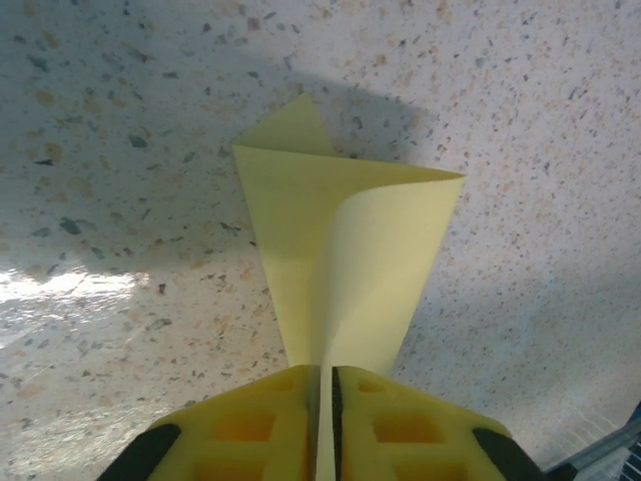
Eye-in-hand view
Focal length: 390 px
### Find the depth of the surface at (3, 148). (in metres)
The surface at (3, 148) sits about 0.082 metres away.

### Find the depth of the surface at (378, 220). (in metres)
The surface at (378, 220) sits about 0.130 metres away.

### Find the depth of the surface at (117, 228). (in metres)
The surface at (117, 228) sits about 0.100 metres away.

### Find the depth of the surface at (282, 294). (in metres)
The surface at (282, 294) sits about 0.133 metres away.

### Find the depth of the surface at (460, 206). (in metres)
The surface at (460, 206) sits about 0.162 metres away.

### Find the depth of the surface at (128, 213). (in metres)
The surface at (128, 213) sits about 0.100 metres away.

